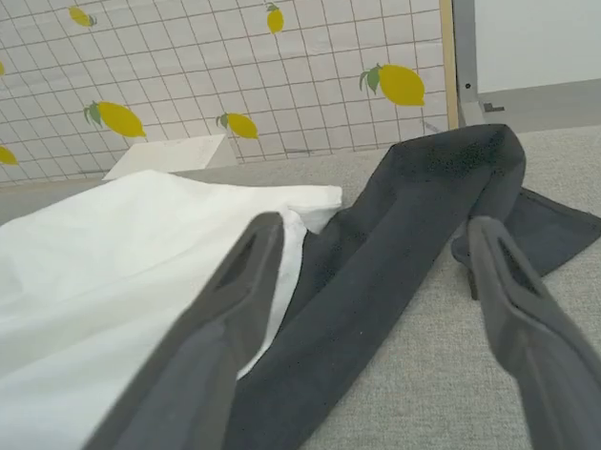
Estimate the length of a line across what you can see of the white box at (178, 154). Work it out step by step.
Physical size ≈ 24.2 cm
Endpoints: (116, 162), (232, 149)
Size in pixels = √((232 - 116)² + (162 - 149)²) = 117 px
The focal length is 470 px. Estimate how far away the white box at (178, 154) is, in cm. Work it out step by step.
Distance = focal length × physical size / size in pixels = 470 × 24.2 / 117 = 97.2 cm
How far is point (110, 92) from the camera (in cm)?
92.9
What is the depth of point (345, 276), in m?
0.254
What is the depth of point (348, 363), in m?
0.232
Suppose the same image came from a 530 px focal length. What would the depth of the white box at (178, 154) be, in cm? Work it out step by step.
Distance = focal length × physical size / size in pixels = 530 × 24.2 / 117 = 109.6 cm
